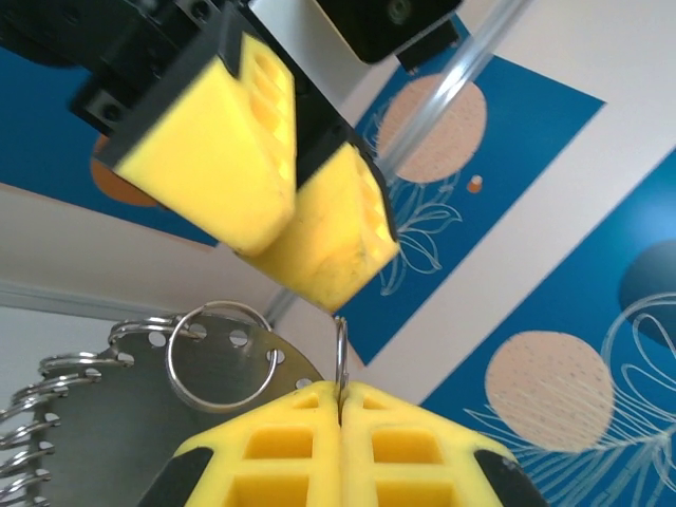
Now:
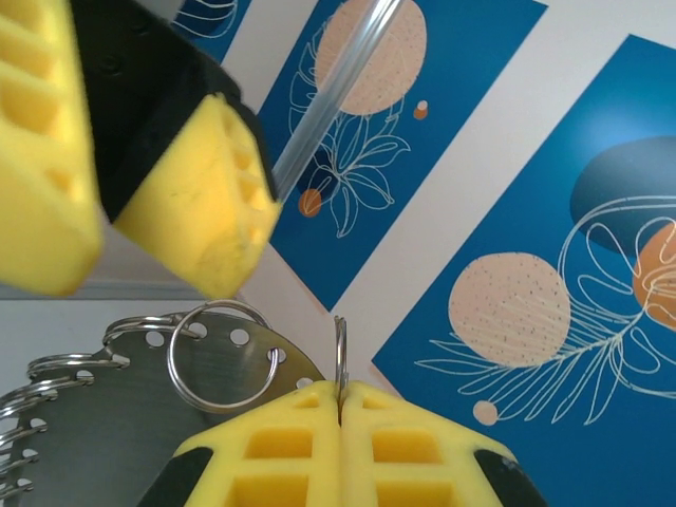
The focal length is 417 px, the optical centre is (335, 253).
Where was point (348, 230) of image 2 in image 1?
[393, 289]
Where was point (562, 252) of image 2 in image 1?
[607, 339]
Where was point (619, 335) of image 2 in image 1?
[666, 434]
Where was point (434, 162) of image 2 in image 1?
[484, 234]
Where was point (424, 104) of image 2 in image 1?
[478, 178]
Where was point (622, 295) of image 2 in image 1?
[671, 391]
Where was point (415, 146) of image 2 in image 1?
[467, 217]
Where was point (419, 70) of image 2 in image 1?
[476, 147]
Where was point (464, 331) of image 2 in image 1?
[499, 404]
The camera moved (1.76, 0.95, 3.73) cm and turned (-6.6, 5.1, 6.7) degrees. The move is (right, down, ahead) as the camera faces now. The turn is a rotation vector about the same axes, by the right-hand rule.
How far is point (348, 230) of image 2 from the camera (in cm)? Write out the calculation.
Same point in image 1: (393, 289)
Lens distortion: small
With the camera's turn undone = (393, 289) rotated by (6.6, -5.1, -6.7) degrees = (356, 236)
Parallax in x = 356 − 348 = 8 px, too small to triangulate
Depth ≈ 79.9 cm
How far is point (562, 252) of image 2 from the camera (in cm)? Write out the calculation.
Same point in image 1: (607, 339)
Lens distortion: small
With the camera's turn undone = (607, 339) rotated by (6.6, -5.1, -6.7) degrees = (559, 259)
Parallax in y = 259 − 252 = 7 px, too small to triangulate
Depth ≈ 57.5 cm
